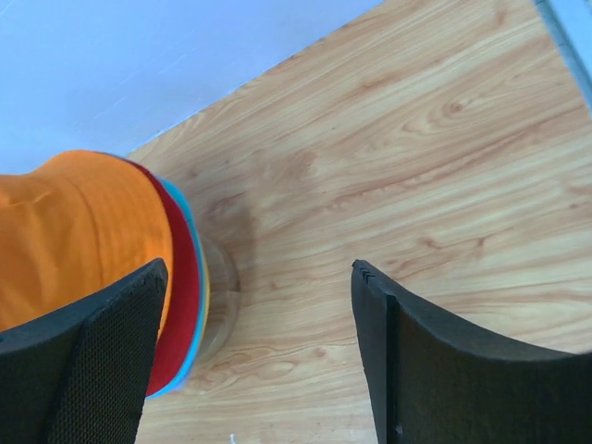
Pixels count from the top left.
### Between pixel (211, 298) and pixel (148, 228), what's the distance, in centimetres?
Just about 14.9 cm.

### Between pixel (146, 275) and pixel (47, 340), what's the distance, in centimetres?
Just about 5.2 cm.

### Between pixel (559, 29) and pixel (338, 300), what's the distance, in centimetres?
Just about 30.3 cm.

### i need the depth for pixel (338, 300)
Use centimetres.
37.7 cm, roughly.

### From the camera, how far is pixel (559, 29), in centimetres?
Depth: 34.7 cm.

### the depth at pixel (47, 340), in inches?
Somewhere near 2.9 in.

